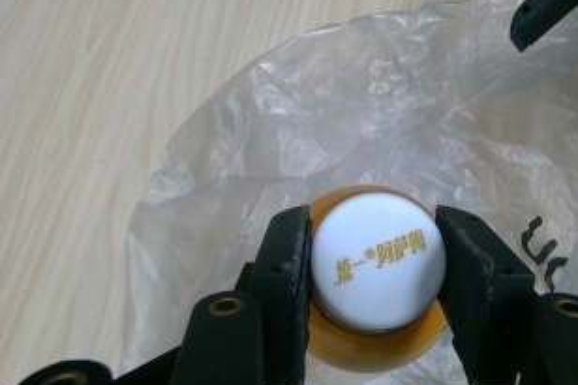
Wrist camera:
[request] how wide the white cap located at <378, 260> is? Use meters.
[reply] 0.030 meters.
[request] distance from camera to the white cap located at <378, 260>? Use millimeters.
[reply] 91 millimeters.
